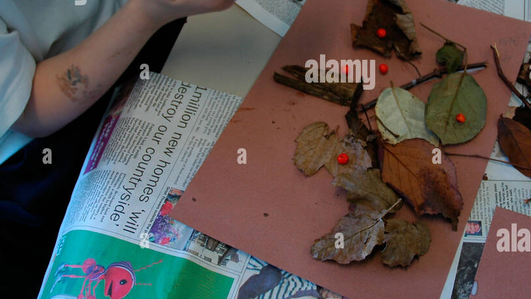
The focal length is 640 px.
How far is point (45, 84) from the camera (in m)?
0.67
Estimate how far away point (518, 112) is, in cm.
69.1
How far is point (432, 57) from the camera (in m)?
0.72
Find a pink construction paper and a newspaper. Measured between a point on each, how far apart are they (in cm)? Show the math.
Pink construction paper: at (312, 203), depth ≈ 63.3 cm
Newspaper: at (176, 262), depth ≈ 61.3 cm
Offset in the image plane ≈ 13.9 cm
Depth offset = 63.3 − 61.3 = 2.0 cm
Straight-line distance = √(offset in the image plane² + depth offset²) = √(13.9² + 2.0²) = 14.0 cm
